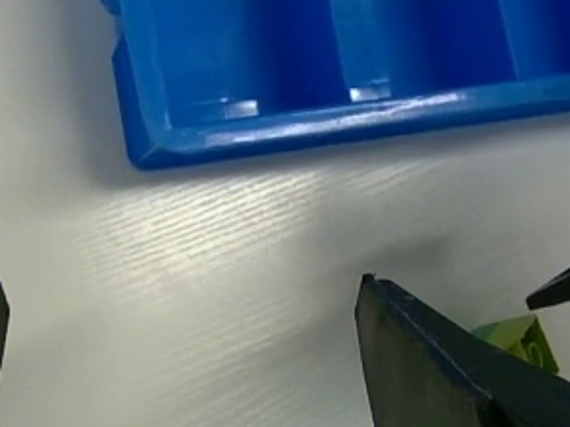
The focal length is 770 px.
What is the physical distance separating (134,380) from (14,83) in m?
0.144

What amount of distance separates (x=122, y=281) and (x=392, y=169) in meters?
0.147

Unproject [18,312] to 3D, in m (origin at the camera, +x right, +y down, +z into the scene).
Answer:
(-0.116, 0.043, 0.327)

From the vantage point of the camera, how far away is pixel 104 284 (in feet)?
1.117

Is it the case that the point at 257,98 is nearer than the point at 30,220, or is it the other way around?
the point at 30,220

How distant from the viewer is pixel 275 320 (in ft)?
1.202

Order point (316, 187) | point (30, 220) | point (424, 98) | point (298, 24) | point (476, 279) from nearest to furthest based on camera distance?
point (424, 98) → point (30, 220) → point (298, 24) → point (316, 187) → point (476, 279)

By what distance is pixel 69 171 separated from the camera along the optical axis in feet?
1.114

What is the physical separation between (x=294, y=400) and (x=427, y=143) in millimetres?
146

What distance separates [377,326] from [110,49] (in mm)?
254

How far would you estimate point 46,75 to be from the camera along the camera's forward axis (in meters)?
0.339

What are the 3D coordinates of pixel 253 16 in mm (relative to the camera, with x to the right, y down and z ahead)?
(-16, -96, 372)

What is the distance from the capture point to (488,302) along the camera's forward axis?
1.330 feet

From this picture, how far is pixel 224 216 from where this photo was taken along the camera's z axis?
36.2 cm

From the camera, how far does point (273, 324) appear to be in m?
0.366

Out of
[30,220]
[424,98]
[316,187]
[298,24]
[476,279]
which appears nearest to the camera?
[424,98]

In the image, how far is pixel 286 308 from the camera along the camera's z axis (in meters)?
0.369

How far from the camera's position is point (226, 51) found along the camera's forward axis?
1.203ft

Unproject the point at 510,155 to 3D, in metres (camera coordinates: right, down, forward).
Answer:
(0.118, -0.031, 0.417)

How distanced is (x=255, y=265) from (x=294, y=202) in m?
0.036

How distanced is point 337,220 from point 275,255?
1.45 inches

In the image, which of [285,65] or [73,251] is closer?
[73,251]

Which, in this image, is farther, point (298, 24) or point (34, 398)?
point (298, 24)
